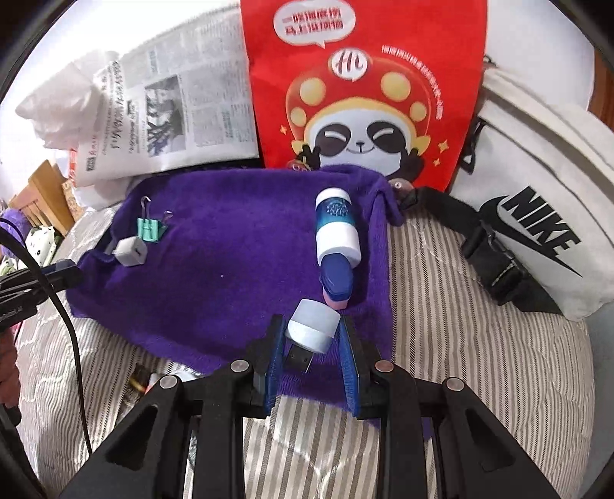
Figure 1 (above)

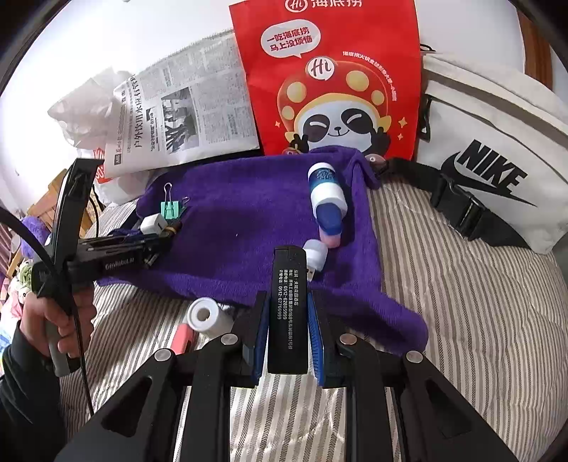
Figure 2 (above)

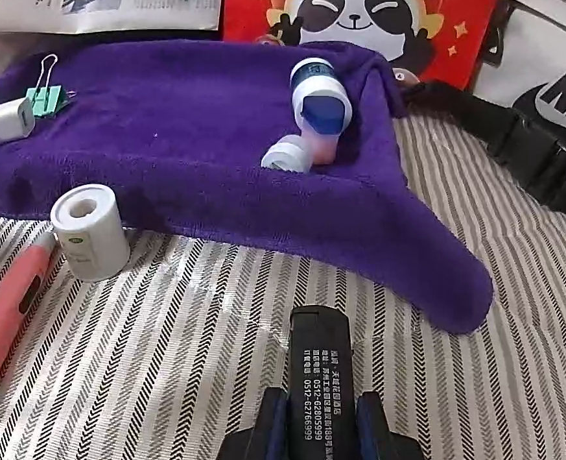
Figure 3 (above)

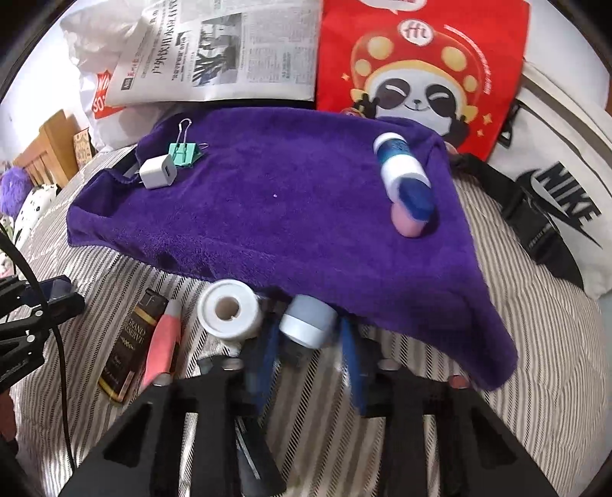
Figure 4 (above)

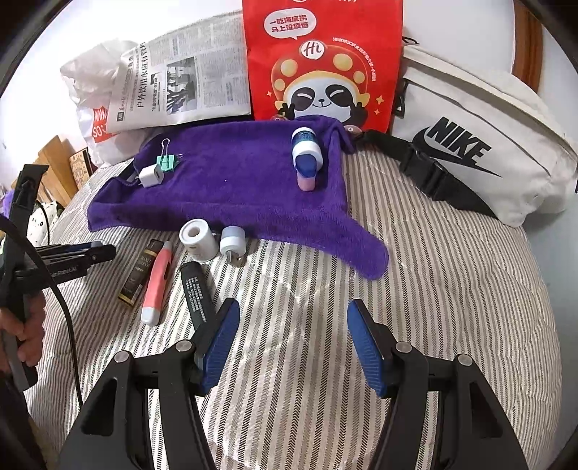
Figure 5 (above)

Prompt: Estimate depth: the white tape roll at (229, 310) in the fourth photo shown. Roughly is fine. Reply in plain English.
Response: Close to 104 millimetres.

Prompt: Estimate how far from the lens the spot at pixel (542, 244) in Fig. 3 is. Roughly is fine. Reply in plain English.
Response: Depth: 202 millimetres.

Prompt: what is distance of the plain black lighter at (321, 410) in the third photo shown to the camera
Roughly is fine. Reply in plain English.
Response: Looks like 108 millimetres.

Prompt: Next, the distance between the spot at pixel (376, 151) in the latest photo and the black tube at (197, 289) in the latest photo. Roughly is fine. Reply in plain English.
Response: Around 318 millimetres, point to point.

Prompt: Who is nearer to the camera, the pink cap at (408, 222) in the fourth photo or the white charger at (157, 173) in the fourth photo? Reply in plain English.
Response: Going with the pink cap.

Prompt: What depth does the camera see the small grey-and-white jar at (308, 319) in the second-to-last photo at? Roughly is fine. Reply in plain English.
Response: Estimated at 107 millimetres.

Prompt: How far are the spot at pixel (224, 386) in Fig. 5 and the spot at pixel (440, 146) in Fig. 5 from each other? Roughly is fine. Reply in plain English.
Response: Estimated: 369 millimetres.

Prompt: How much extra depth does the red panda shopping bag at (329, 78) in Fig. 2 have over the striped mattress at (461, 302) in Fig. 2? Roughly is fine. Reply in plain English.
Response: It's 64 millimetres deeper.

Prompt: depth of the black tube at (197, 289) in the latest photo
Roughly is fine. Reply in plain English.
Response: 169 millimetres from the camera.

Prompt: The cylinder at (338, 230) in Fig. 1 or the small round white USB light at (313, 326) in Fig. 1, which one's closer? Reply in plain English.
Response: The nearer one is the small round white USB light.

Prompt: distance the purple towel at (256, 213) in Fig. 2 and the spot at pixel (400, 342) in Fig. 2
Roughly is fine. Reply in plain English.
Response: 209 millimetres

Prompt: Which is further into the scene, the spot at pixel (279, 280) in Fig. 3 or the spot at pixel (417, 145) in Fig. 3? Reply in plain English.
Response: Probably the spot at pixel (417, 145) in Fig. 3.

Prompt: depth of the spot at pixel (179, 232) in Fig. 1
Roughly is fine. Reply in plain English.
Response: About 244 millimetres.

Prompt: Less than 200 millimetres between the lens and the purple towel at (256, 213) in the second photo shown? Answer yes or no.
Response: No

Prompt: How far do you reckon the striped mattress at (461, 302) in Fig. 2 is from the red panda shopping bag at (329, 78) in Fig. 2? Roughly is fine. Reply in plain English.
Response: Close to 284 millimetres.

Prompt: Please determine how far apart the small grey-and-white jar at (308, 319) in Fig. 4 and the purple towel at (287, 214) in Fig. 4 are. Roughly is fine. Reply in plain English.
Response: Straight line: 90 millimetres.

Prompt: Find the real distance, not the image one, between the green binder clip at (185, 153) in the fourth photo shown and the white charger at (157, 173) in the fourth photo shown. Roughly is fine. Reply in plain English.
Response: About 44 millimetres, straight-line.

